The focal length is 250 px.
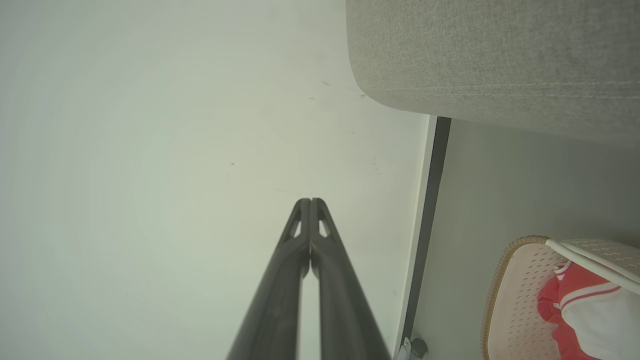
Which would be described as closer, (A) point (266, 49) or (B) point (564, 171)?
(B) point (564, 171)

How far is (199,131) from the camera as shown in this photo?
1.949 feet

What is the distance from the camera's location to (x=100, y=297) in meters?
0.75

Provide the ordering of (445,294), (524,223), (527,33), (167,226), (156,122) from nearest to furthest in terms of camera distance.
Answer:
(527,33), (524,223), (156,122), (167,226), (445,294)

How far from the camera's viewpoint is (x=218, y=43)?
521 millimetres

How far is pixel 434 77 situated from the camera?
0.743 feet

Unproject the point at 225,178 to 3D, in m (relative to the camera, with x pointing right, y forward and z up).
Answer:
(-0.258, 0.654, 0.053)

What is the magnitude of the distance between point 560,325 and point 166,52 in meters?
0.93

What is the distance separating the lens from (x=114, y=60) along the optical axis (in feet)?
1.65

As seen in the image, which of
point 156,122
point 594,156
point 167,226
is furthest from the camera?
point 167,226

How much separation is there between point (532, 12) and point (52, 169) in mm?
895

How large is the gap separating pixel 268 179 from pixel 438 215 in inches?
21.48

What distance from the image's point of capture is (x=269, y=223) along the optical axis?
73.0 centimetres

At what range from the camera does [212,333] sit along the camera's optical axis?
894mm

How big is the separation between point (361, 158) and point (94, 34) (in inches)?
25.97

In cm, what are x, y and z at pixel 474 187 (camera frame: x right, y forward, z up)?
(39.7, 62.9, 2.9)

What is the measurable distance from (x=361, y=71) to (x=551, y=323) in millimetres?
556

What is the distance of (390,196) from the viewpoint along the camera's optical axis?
0.74 metres

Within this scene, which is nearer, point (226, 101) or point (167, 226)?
point (226, 101)

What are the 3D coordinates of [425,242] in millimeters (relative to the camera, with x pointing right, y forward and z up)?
(357, 834, -152)

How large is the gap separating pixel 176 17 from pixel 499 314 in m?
0.84

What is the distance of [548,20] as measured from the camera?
0.12 meters

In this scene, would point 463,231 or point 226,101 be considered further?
point 463,231
